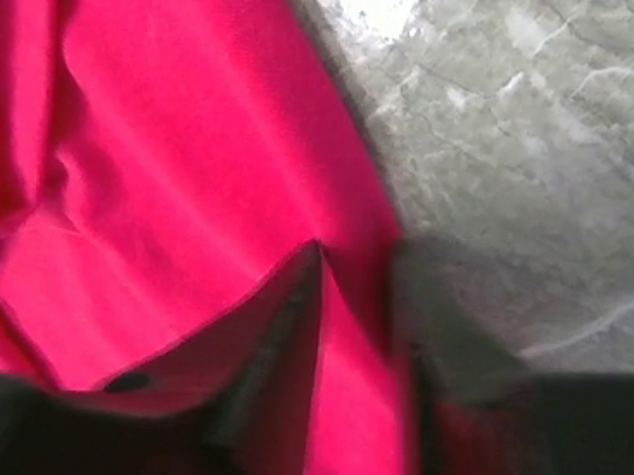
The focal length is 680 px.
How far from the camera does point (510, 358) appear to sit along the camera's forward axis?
0.086 m

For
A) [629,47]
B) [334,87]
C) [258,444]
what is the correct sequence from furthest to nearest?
[334,87]
[629,47]
[258,444]

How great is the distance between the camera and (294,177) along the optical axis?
143 mm

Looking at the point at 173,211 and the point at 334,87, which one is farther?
the point at 173,211

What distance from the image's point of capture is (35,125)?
0.169m

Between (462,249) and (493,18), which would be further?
(462,249)

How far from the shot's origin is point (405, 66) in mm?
132

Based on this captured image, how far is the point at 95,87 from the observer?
15.9 centimetres

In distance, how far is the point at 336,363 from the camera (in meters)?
0.166

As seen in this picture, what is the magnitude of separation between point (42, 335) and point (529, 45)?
18.6cm

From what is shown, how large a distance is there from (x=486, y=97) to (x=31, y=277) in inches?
6.16

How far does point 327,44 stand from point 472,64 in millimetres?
31

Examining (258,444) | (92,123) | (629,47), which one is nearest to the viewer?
(258,444)

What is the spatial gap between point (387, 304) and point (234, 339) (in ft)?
0.214

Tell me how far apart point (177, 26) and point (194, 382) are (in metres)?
0.092

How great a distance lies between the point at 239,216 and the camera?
0.528 ft

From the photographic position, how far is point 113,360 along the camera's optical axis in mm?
221

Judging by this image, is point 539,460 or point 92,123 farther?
point 92,123

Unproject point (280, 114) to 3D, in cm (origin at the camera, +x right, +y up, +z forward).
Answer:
(-0.7, 2.5, 13.8)

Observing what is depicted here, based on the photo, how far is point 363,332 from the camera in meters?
0.158

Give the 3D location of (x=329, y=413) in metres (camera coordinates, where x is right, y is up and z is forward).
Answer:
(0.003, -0.045, 0.179)

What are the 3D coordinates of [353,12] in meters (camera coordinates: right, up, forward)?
(0.007, 0.045, 0.132)

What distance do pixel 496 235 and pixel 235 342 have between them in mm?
69
